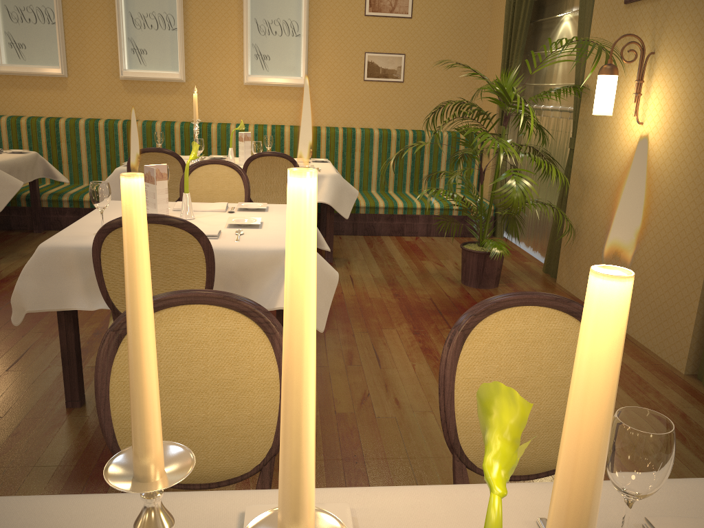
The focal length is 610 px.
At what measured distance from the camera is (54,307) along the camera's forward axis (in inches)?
97.2

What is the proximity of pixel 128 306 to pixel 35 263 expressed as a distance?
229 centimetres

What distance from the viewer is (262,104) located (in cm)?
653

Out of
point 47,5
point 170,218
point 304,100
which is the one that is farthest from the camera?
point 47,5

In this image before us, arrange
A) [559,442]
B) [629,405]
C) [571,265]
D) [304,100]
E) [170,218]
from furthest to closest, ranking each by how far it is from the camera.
[571,265] → [629,405] → [170,218] → [559,442] → [304,100]

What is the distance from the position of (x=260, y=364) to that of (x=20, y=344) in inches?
100

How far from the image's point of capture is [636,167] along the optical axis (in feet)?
0.72

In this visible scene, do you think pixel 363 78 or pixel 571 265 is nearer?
pixel 571 265

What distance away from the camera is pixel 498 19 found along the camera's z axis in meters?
6.28

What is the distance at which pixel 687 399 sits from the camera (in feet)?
9.91

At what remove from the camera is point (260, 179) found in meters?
4.59

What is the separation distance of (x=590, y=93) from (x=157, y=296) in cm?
391

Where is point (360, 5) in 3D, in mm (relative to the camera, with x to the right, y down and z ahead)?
(90, -2697, 6353)

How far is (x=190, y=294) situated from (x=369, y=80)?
18.4 ft

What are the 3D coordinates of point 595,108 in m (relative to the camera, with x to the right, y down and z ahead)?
(1.45, -0.93, 3.64)

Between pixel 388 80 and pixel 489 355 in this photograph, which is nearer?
pixel 489 355

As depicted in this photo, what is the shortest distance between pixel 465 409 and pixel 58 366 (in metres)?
2.43

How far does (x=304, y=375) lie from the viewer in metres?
0.35

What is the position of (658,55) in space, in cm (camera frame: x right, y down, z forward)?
(179, -122, 356)

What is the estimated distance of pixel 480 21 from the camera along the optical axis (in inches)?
257

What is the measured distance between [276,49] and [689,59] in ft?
14.0

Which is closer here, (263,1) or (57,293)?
(57,293)

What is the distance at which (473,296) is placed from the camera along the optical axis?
4.44 m
